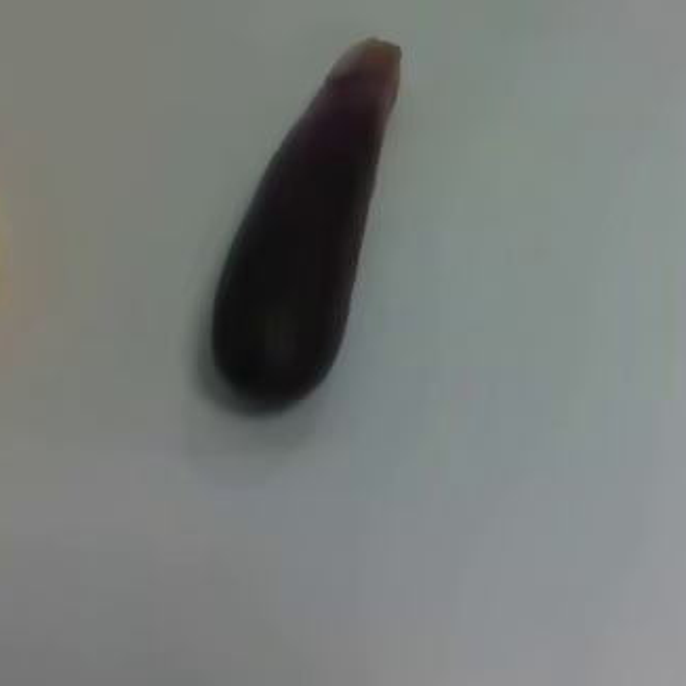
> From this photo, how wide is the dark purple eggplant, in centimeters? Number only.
4.0
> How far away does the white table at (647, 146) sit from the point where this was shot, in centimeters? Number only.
47.6
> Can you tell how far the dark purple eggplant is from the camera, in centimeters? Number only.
41.4
